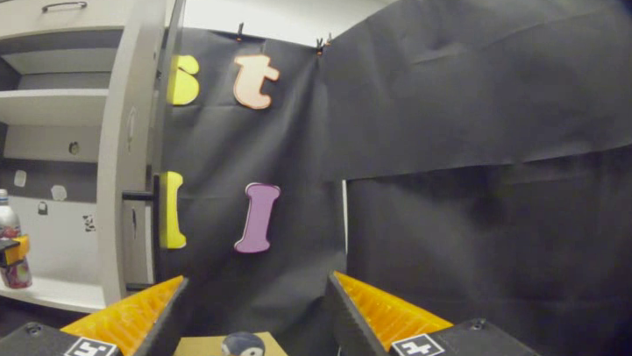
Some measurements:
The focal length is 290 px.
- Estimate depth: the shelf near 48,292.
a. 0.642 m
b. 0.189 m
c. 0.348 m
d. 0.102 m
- c
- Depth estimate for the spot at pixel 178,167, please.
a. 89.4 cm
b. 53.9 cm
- a
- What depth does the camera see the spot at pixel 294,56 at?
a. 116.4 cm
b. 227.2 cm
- a
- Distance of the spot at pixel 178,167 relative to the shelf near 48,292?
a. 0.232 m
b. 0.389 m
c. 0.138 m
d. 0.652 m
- d
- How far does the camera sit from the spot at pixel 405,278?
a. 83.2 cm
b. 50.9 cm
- a
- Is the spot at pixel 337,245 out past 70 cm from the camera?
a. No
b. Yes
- b
